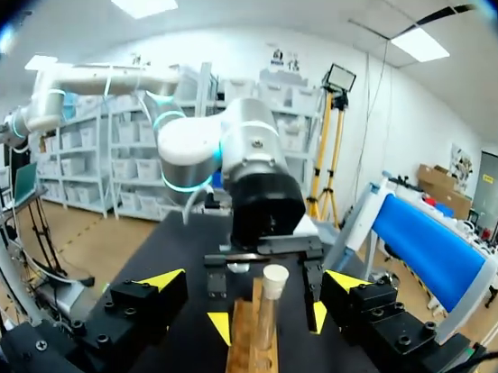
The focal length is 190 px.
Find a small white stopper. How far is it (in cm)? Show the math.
Location: (276, 274)
Edges: (262, 281), (285, 282)
Apparent size = √((285 − 262)² + (282 − 281)²) = 23 px
True size ≈ 1.9 cm
Depth = focal length × true size / apparent size = 190 × 1.9 / 23 = 15.7 cm
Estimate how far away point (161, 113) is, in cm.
42.2
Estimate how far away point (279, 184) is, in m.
0.159
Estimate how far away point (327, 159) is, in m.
2.258
